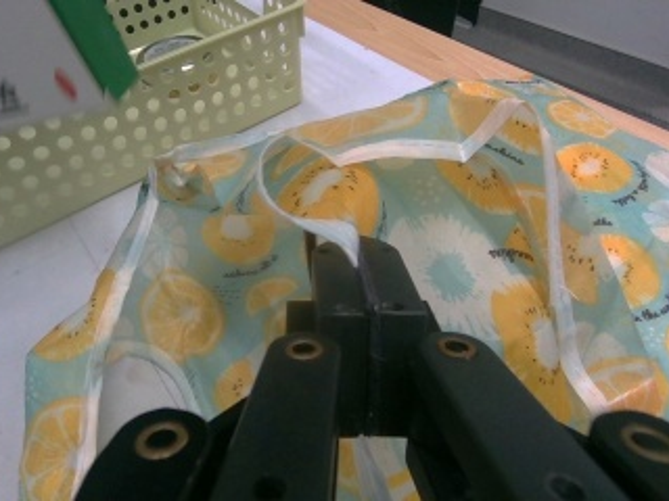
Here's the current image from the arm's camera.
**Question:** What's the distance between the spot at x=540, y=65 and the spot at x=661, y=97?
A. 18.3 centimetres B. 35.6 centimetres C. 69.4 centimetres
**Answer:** B

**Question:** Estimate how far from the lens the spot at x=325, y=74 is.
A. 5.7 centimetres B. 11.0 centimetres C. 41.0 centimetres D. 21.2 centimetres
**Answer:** C

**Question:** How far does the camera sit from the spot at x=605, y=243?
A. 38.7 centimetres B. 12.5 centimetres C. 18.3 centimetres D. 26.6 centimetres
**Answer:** D

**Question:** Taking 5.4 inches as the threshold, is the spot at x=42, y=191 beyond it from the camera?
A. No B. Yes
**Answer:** B

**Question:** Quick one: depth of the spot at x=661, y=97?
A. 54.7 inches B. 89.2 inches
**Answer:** A

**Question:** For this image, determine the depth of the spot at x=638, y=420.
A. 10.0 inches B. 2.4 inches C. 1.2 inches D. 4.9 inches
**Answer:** B

